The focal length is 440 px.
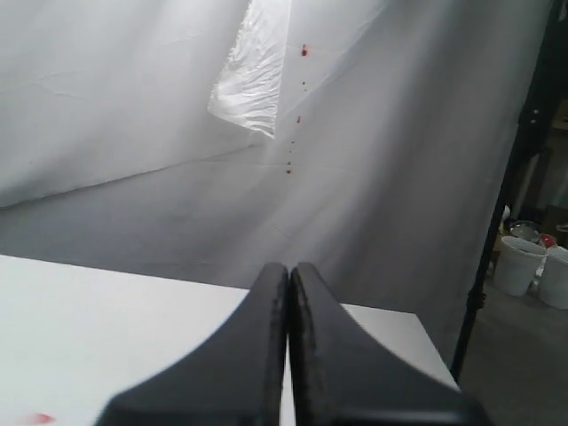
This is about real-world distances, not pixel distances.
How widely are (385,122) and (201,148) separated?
1.279 ft

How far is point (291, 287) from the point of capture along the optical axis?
0.10 m

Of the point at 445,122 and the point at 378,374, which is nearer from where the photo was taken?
the point at 378,374

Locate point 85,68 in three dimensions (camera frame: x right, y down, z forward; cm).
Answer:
(-37.6, -23.9, 84.0)

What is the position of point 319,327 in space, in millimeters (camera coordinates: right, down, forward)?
(7, 25, 82)

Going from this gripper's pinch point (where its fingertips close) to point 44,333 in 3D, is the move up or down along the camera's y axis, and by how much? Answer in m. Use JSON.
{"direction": "down", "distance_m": 0.134}

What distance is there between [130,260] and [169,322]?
0.44 metres

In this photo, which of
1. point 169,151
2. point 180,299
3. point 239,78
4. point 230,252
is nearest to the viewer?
point 180,299

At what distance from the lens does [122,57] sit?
2.755 ft

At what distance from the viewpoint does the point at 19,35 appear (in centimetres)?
81.1

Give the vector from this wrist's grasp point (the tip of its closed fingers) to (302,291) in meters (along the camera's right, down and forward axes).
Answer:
(0.003, -0.012, -0.022)

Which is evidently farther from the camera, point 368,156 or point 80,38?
point 368,156

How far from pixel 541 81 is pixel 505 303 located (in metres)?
1.66

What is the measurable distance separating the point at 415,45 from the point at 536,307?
6.233 ft

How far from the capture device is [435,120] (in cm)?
92.8

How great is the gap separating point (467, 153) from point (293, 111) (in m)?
0.39

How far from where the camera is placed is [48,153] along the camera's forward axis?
0.88 metres

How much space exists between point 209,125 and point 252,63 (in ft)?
0.55

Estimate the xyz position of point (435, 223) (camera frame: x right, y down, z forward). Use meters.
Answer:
(0.346, 0.066, 0.999)

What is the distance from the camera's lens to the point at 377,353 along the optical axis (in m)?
0.07

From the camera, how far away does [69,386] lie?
46.2 cm

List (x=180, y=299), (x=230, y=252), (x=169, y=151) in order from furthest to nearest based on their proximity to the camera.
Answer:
(x=230, y=252)
(x=169, y=151)
(x=180, y=299)

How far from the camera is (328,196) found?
0.97 meters

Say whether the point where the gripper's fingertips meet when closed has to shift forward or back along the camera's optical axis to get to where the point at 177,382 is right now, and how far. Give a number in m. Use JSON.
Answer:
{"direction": "back", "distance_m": 0.060}

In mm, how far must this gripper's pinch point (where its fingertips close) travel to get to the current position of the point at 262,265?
909

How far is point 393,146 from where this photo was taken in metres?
0.94
